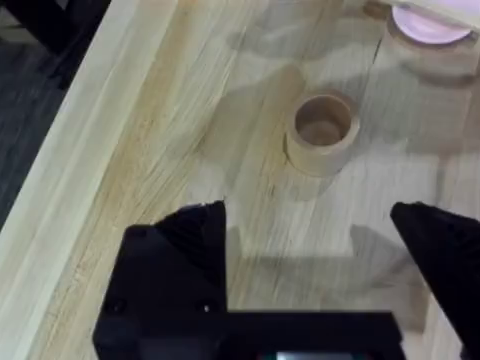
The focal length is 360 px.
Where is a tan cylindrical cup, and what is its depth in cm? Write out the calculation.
Position in the image: (322, 128)
Endpoints: (323, 95), (323, 175)
Size in pixels = 175 − 95 = 80 px
Physical size ≈ 6.9 cm
Depth = focal length × physical size / size in pixels = 360 × 6.9 / 80 = 31.1 cm
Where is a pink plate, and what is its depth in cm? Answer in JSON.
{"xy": [424, 29], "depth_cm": 35.2}
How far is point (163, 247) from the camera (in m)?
0.140
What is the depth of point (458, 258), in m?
0.159
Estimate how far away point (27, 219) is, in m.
0.380
